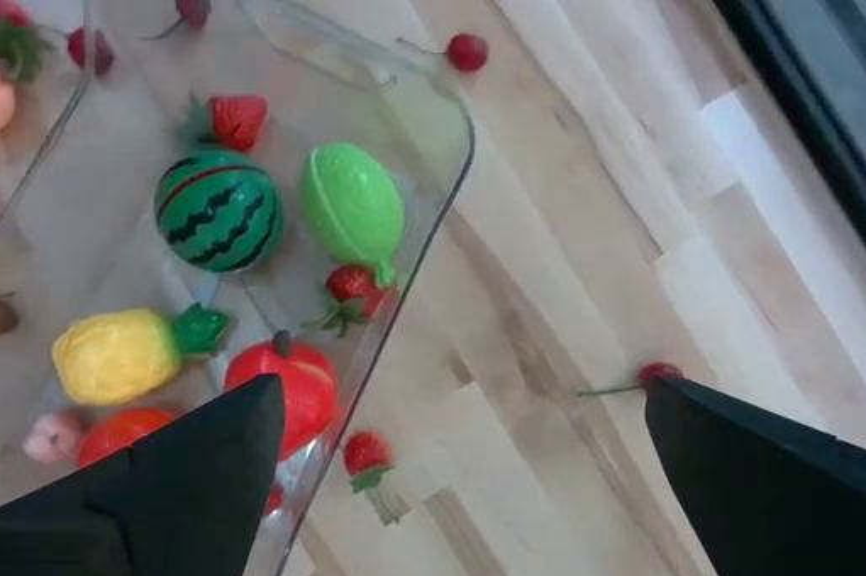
If you traced a finger across the picture starting from its left side, would it hit the green fruit seen at [355, 209] after the red tomato seen at [136, 422]?
yes
In a Ken Burns effect going from the green fruit seen at [355, 209] to the yellow pineapple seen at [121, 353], does the view drift right or left?
left
If you spun the picture half a turn, which of the red tomato seen at [136, 422] or the striped green melon would sit higher in the frame?
the red tomato
Reading the photo row by row from the top, which of the striped green melon or the red tomato seen at [136, 422] would you reach first?
the striped green melon
